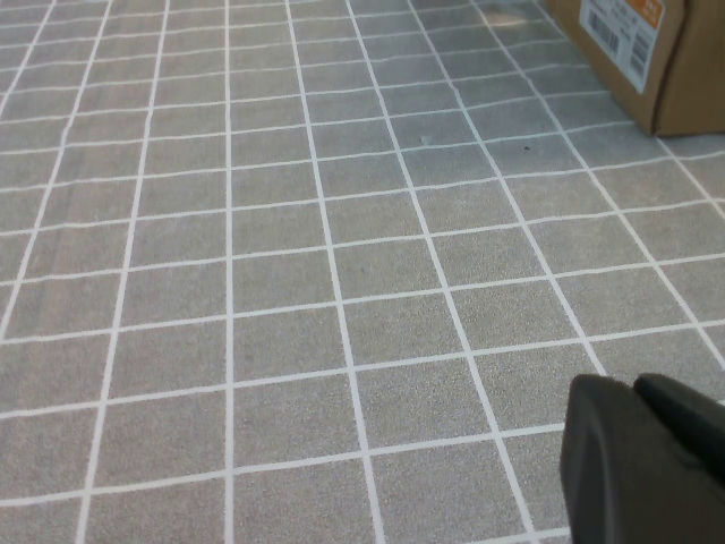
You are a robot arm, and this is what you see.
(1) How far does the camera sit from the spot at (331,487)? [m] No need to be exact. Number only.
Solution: 0.25
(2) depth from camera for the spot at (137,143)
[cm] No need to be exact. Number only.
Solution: 42
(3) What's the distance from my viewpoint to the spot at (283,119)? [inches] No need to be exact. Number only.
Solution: 17
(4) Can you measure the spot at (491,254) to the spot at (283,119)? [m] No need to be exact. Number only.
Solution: 0.17
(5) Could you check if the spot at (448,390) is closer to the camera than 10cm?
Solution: No.
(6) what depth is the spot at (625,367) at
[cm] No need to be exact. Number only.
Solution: 28
